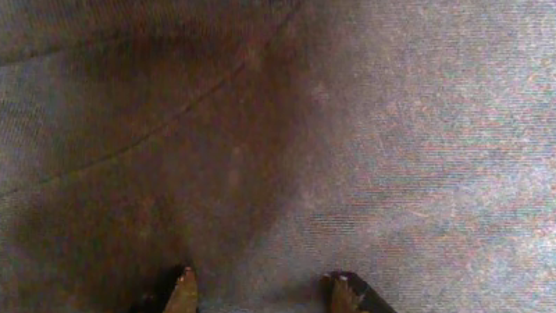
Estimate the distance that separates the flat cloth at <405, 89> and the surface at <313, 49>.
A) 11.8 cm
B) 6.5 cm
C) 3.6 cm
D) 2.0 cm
D

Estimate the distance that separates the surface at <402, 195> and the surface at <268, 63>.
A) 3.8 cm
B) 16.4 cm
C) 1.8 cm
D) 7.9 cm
A

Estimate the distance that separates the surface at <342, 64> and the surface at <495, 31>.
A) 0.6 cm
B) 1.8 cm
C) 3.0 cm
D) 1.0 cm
C

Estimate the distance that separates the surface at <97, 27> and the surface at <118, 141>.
2.2 cm.

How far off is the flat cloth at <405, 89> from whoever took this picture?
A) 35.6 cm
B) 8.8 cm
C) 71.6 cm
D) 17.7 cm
B

